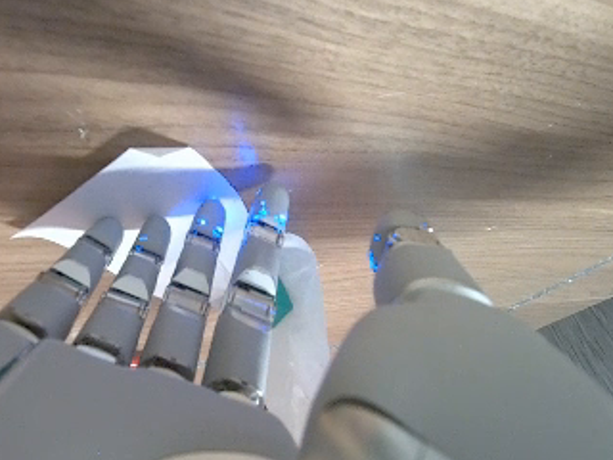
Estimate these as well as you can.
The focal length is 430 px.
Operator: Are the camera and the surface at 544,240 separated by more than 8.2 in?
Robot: yep
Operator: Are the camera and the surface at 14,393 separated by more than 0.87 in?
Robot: yep
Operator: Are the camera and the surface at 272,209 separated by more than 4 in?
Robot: yep
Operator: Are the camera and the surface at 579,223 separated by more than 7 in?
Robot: yep
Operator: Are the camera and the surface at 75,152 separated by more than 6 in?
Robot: nope
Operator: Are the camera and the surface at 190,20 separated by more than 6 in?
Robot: nope
